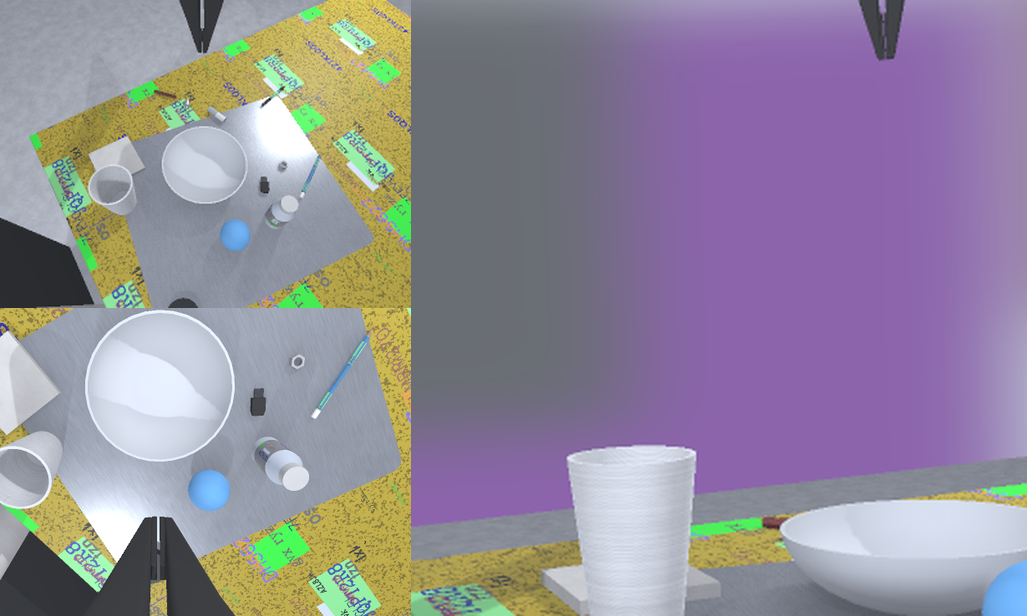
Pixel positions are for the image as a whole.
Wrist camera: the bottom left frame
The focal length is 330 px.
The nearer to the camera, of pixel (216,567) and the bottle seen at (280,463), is the bottle seen at (280,463).
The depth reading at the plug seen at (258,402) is 44.9 cm.
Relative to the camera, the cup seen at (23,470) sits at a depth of 39.9 cm.
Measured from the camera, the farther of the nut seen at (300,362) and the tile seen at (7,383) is the nut.
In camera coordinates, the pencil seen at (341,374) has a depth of 45.8 cm.
